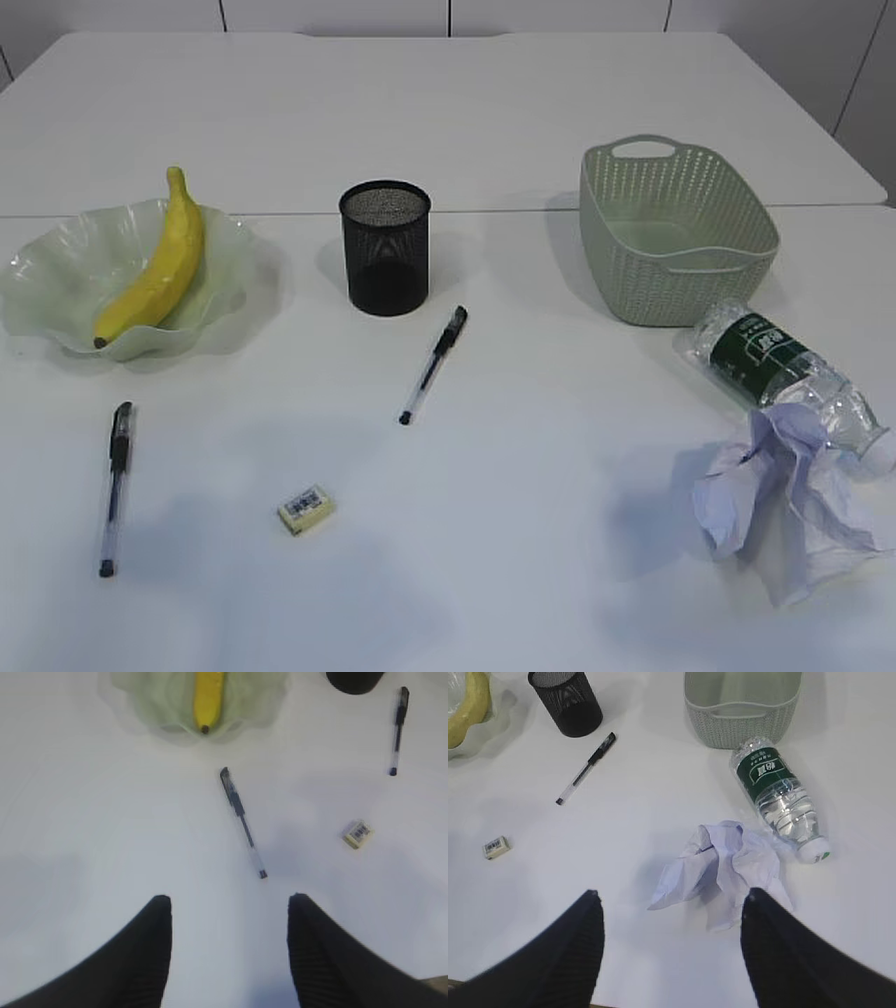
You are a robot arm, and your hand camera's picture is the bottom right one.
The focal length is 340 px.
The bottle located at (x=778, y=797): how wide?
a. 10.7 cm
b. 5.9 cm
b. 5.9 cm
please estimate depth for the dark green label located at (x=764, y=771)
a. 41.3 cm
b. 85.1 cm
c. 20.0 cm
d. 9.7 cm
a. 41.3 cm
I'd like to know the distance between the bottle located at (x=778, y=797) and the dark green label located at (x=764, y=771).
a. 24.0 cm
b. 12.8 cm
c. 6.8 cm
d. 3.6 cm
d. 3.6 cm
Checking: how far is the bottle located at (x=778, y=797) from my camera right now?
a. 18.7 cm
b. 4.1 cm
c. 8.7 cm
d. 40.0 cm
d. 40.0 cm
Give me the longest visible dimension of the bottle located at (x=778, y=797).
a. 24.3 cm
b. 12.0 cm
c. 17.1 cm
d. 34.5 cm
c. 17.1 cm
